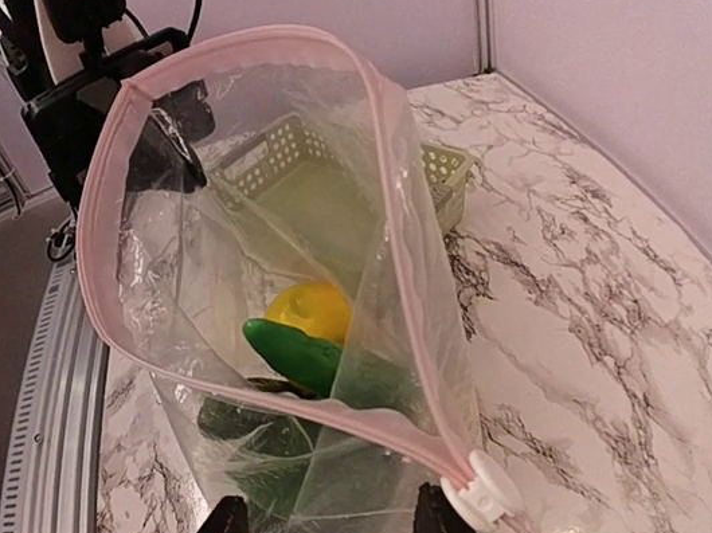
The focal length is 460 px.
The real-world distance between the point at (15, 200) and the point at (481, 415) is approximately 95 cm.
The distance from the camera to the point at (571, 90) comes out to 67 cm.
From the lens, the point at (113, 406) is about 43 cm away.
The range from the camera to the point at (481, 415) is 37 cm.
Looking at the point at (151, 501) and the point at (15, 200), the camera sits closer to the point at (151, 501).
The point at (532, 287) appears at a camera distance of 46 cm.
The point at (163, 418) has a depth from the camera of 41 cm.
Between the point at (151, 501) and the point at (571, 90), the distance is 79 cm.
